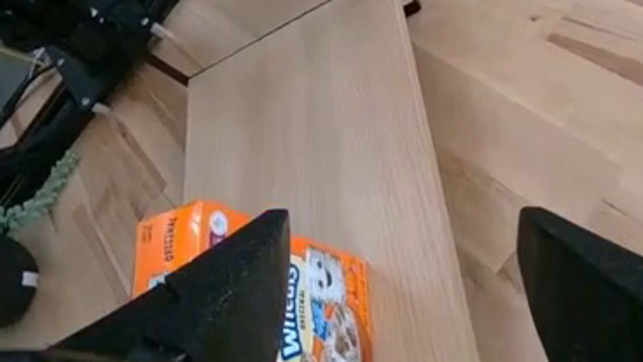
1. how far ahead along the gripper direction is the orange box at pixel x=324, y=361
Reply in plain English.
Depth-wise, along the approach, the orange box at pixel x=324, y=361 lies in front of the fingers by 4.3 inches.
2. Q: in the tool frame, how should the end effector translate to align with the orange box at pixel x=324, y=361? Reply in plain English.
The planar move that aligns the end effector with the orange box at pixel x=324, y=361 is 1.0 inches left and 5.2 inches down.
